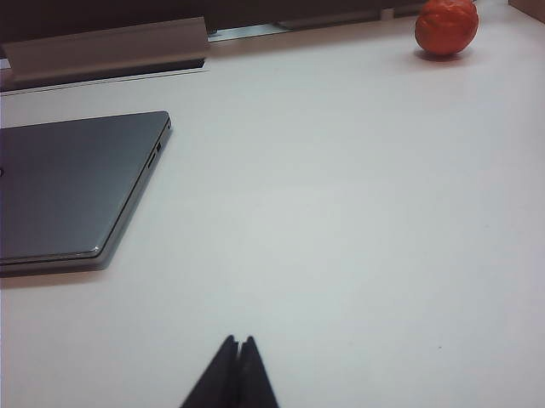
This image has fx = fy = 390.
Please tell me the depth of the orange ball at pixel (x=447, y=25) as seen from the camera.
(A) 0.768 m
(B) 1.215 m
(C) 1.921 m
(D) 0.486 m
D
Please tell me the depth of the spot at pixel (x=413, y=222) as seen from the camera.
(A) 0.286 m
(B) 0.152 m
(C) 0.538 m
A
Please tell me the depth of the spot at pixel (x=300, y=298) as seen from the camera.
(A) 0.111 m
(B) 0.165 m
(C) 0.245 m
C
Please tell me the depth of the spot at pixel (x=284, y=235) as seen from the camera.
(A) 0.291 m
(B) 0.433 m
A
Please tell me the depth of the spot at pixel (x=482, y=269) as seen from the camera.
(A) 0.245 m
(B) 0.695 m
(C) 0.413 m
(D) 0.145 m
A
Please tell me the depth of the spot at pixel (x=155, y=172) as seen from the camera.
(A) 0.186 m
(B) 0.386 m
B
